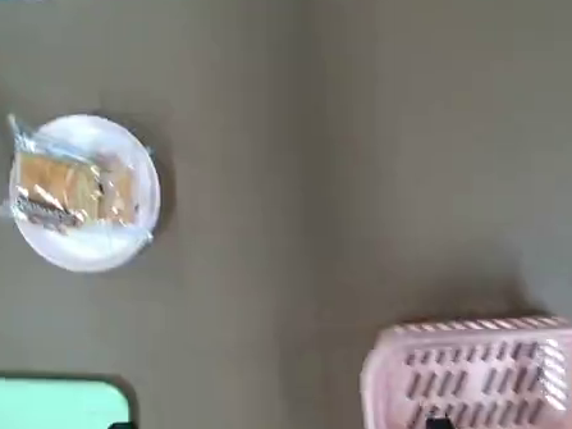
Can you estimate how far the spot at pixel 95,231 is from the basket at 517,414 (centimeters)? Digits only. 56.3
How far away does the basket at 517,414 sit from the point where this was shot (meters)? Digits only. 0.570
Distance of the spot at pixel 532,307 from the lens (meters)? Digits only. 0.568
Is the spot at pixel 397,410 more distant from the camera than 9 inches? Yes
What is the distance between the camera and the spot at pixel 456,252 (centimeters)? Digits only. 57.7
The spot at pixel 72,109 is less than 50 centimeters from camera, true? No
